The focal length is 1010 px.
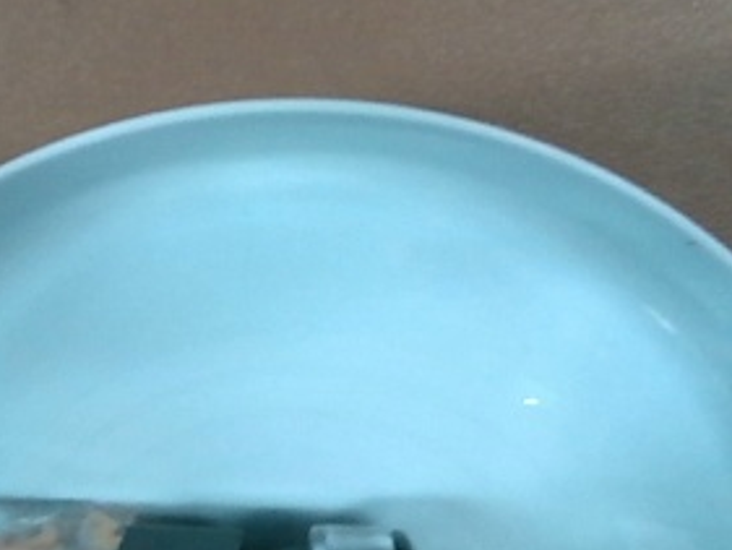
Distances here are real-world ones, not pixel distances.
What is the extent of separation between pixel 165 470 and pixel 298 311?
0.032 metres

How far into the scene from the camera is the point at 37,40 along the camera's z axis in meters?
0.145

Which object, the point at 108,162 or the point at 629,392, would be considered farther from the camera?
the point at 629,392

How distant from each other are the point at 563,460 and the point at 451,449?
0.017m

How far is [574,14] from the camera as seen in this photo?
15.1 centimetres

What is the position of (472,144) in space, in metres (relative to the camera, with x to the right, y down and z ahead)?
(0.014, -0.018, 0.137)

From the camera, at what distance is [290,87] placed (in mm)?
150

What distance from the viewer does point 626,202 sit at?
0.452ft

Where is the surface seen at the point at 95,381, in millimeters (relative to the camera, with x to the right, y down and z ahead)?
(-41, 16, 150)

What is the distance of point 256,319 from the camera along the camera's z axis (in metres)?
0.151

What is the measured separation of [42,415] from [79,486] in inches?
0.49

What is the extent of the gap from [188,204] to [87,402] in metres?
0.034

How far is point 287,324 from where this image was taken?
15.1cm

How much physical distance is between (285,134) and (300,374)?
3.8 cm

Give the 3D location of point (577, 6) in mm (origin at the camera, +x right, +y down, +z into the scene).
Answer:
(31, -40, 151)

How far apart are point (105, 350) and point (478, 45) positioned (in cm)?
7.2

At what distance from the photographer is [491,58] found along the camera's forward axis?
0.496 ft

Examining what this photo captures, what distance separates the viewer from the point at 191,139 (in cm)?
13.5

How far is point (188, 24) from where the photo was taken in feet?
0.481
